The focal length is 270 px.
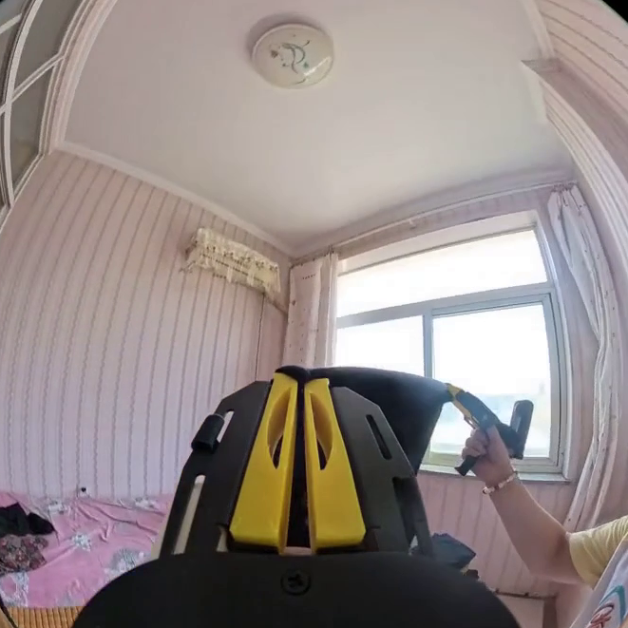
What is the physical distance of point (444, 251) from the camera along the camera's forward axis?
318.6 centimetres

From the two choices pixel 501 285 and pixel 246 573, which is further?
pixel 501 285

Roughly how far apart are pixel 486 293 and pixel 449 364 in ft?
3.02

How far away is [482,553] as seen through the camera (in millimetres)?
1501

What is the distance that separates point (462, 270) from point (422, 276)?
0.53m

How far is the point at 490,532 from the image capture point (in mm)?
1570

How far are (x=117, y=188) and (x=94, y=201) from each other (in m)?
0.31

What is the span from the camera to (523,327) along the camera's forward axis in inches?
91.90

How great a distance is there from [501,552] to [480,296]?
8.717 feet

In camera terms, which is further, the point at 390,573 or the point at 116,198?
the point at 116,198

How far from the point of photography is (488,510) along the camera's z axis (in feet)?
5.55

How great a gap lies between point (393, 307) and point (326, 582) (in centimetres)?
361.7

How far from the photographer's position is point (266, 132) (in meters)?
2.33

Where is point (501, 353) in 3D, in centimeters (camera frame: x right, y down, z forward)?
(198.6, 32.9, 241.6)

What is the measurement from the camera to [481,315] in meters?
2.70

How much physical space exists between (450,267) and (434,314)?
0.62 metres

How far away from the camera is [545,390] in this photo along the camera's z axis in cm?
199.0

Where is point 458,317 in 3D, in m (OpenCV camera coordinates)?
(1.671, -0.014, 2.866)

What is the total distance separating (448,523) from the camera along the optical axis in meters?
1.88

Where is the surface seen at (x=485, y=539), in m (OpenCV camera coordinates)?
(1.656, 1.970, 1.569)

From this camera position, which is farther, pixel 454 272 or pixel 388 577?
pixel 454 272
